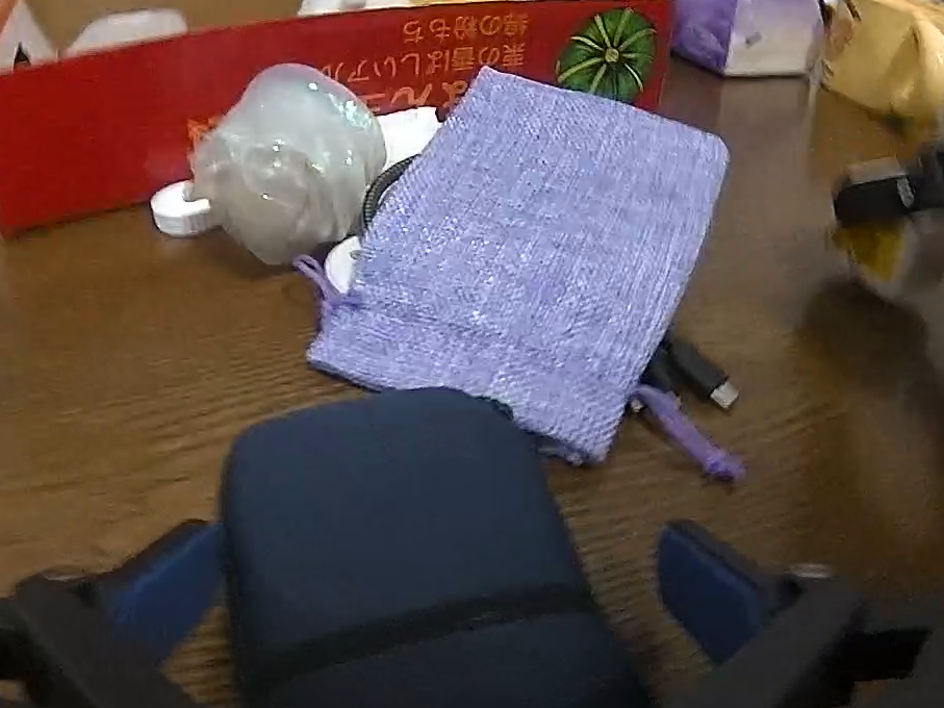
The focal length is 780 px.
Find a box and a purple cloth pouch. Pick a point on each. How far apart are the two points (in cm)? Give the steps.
Box: pixel (85, 132), depth ≈ 27.3 cm
Purple cloth pouch: pixel (526, 264), depth ≈ 22.1 cm
Difference in the image plane ≈ 17.3 cm
Depth difference = 27.3 - 22.1 = 5.2 cm
Total distance = √(difference in the image plane² + depth difference²) = √(17.3² + 5.2²) = 18.1 cm
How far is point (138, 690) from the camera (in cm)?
6.9
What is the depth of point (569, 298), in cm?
21.3
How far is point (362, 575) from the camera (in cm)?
13.2
